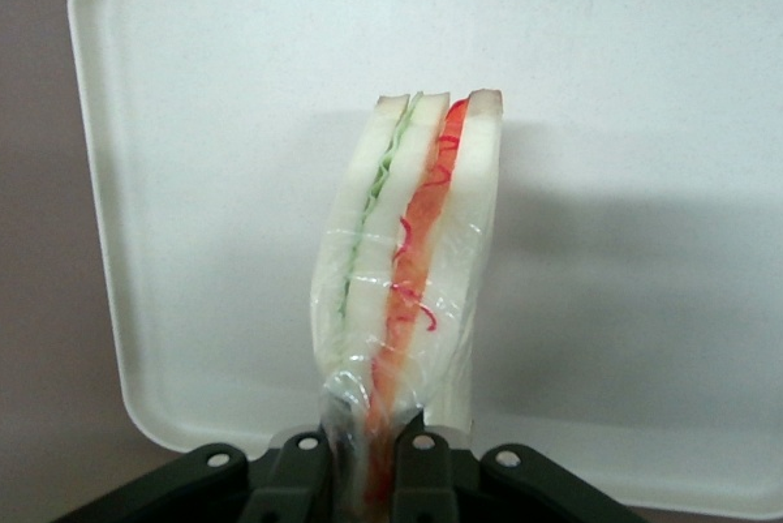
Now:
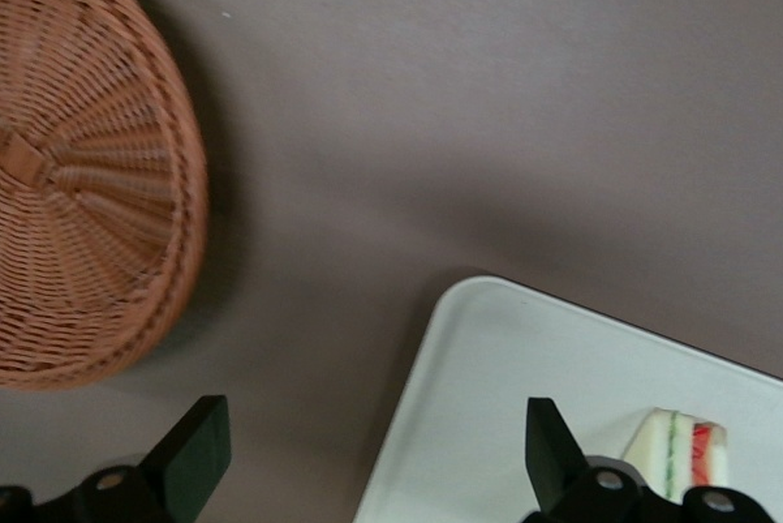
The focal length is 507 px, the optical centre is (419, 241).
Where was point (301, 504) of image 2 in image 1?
[72, 383]
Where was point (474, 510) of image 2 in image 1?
[266, 321]
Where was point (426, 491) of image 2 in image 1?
[198, 312]
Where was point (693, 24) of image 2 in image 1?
out of view
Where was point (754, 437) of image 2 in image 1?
[577, 71]
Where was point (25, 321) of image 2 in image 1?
out of view
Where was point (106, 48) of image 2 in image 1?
out of view
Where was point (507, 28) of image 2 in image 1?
out of view
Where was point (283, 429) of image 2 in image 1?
[6, 286]
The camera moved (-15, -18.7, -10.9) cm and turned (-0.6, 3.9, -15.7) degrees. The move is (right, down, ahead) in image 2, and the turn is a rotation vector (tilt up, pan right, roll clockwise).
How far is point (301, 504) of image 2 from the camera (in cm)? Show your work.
Same point in image 1: (72, 383)
Lens distortion: small
Corrected for the turn = (72, 383) rotated by (0.6, -3.9, 15.7) degrees = (-7, 276)
Disparity in x = -7 - 301 = -308 px
Pixels from centre = -7 - 419 = -426 px
Depth = (focal length * move right - pixels from centre * move ahead) / disparity = (507 * (-15) - (-426) * (-10.9)) / (-308) = (-7605 - 4643.4) / (-308) = -12248.4 / (-308) = 39.8 cm
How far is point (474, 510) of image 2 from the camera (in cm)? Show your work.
Same point in image 1: (266, 321)
Lens distortion: small
Corrected for the turn = (266, 321) rotated by (0.6, -3.9, 15.7) degrees = (212, 267)
Disparity in x = 212 - 474 = -262 px
Pixels from centre = 212 - 419 = -207 px
Depth = (focal length * move right - pixels from centre * move ahead) / disparity = (507 * (-15) - (-207) * (-10.9)) / (-262) = (-7605 - 2256.3) / (-262) = -9861.3 / (-262) = 37.6 cm
